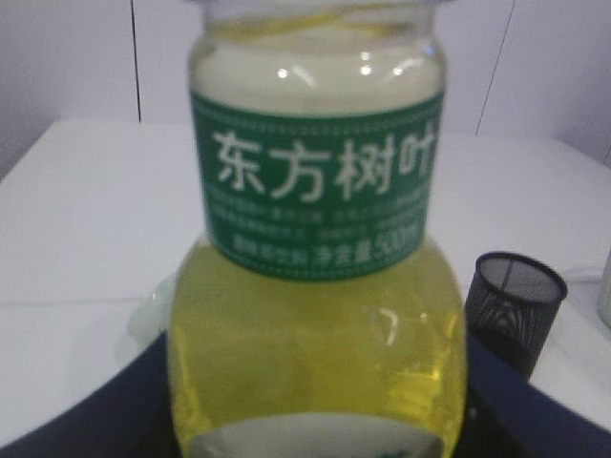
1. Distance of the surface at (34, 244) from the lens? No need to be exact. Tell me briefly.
The estimated depth of the surface at (34, 244) from the camera is 58 cm.
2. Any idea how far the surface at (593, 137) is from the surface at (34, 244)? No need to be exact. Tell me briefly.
The surface at (593, 137) and the surface at (34, 244) are 123 cm apart.
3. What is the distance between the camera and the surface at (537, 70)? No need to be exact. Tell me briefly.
In camera coordinates, the surface at (537, 70) has a depth of 107 cm.
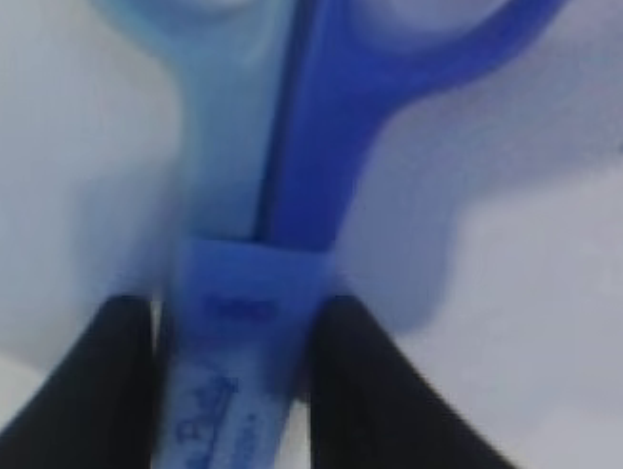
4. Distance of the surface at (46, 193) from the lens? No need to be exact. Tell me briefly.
The estimated depth of the surface at (46, 193) from the camera is 11 cm.
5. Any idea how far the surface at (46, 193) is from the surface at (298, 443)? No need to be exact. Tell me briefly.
The surface at (46, 193) and the surface at (298, 443) are 5 cm apart.
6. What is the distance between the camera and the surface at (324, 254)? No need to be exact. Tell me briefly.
In camera coordinates, the surface at (324, 254) has a depth of 11 cm.
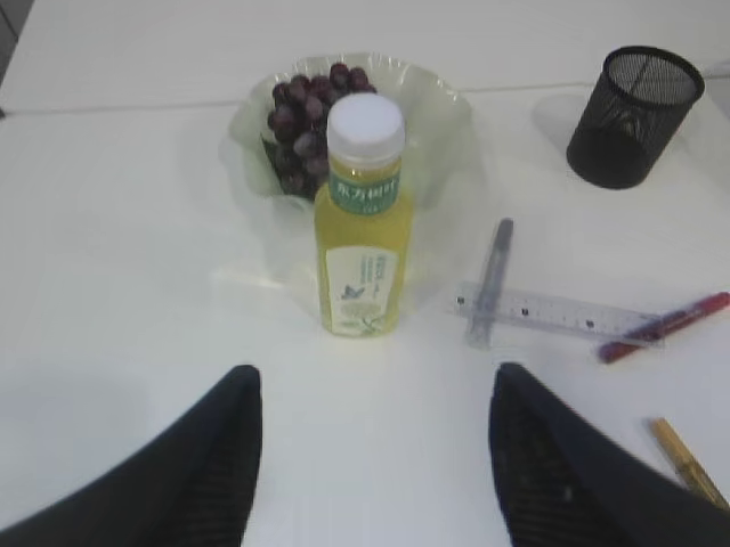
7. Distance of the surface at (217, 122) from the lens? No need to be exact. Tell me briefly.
The estimated depth of the surface at (217, 122) from the camera is 57 cm.
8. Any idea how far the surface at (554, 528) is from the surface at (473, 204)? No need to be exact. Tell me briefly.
The surface at (554, 528) and the surface at (473, 204) are 45 cm apart.
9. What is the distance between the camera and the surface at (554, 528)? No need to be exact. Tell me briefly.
In camera coordinates, the surface at (554, 528) has a depth of 8 cm.
